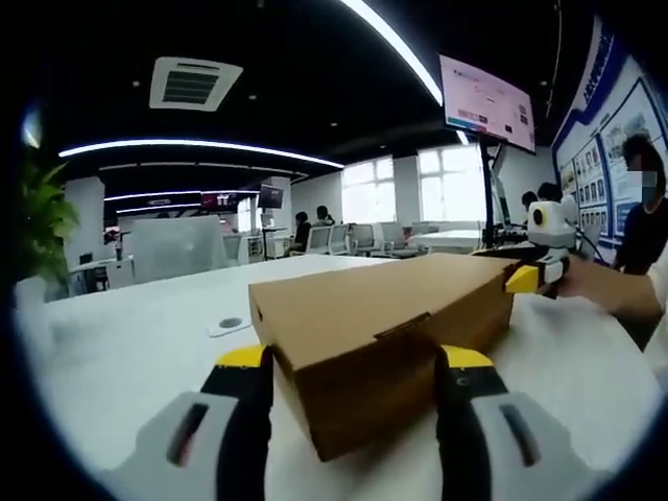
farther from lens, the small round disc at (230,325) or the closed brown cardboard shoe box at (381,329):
the small round disc
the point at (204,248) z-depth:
0.82 m
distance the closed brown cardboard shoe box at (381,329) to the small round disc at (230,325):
0.30 m
